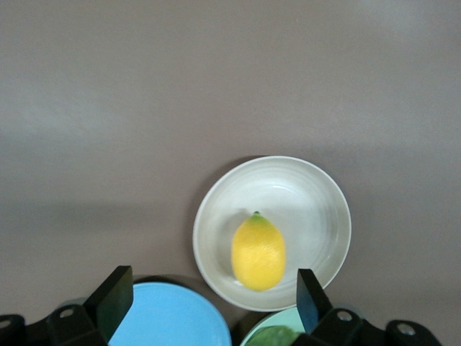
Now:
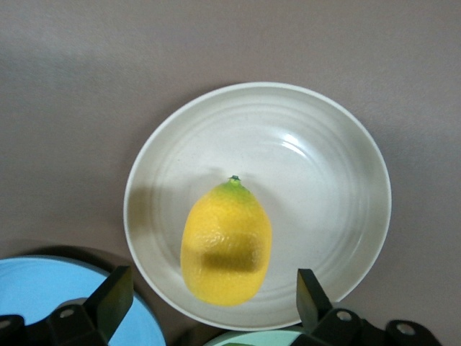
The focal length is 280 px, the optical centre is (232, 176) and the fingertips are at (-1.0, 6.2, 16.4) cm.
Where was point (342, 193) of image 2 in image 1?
[320, 210]
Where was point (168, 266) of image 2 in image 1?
[221, 276]
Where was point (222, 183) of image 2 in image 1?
[250, 216]
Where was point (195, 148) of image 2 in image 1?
[228, 199]
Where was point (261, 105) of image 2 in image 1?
[263, 167]
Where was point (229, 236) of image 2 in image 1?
[262, 246]
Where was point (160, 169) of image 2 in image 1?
[209, 215]
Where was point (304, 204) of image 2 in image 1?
[299, 221]
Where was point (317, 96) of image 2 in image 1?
[294, 159]
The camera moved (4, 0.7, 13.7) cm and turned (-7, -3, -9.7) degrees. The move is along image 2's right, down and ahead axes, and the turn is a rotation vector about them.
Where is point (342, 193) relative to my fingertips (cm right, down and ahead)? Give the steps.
In image 1: (320, 210)
Lens distortion: small
Without the rotation = (320, 210) rotated by (7, 3, 9.7) degrees = (331, 192)
Parallax in x = 331 − 342 = -11 px
Pixels from centre = 331 − 232 = 99 px
Depth = (focal length × move right − pixels from centre × move ahead) ÷ parallax = (280 × 4 − 99 × 13.7) ÷ (-11) = (1120 − 1356.3) ÷ (-11) = -236.3 ÷ (-11) = 21.5 cm
Right of the camera = (x − centre x) × depth ÷ focal length = (342 − 232) × 21.5 ÷ 280 = 8.4 cm
Down from the camera = (y − centre y) × depth ÷ focal length = (193 − 176) × 21.5 ÷ 280 = 1.3 cm
Offset = (right, down, depth) − fingertips = (8.4, 1.3, 21.5) − (-1.0, 6.2, 16.4) = (9.4, -4.9, 5.1) cm
Between the fingers? no
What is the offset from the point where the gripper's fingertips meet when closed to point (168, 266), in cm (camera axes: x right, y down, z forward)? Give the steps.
In image 1: (221, 276)
Lens distortion: small
Without the rotation = (221, 276) rotated by (7, 3, 9.7) degrees = (222, 237)
Parallax in x = 222 − 168 = 54 px
Pixels from centre = 222 − 232 = -10 px
Depth = (focal length × move right − pixels from centre × move ahead) ÷ parallax = (280 × 4 − (-10) × 13.7) ÷ 54 = (1120 − (-137)) ÷ 54 = 1257 ÷ 54 = 23.3 cm
Right of the camera = (x − centre x) × depth ÷ focal length = (168 − 232) × 23.3 ÷ 280 = -5.3 cm
Down from the camera = (y − centre y) × depth ÷ focal length = (266 − 176) × 23.3 ÷ 280 = 7.5 cm
Offset = (right, down, depth) − fingertips = (-5.3, 7.5, 23.3) − (-1.0, 6.2, 16.4) = (-4.3, 1.3, 6.9) cm
Between the fingers? no
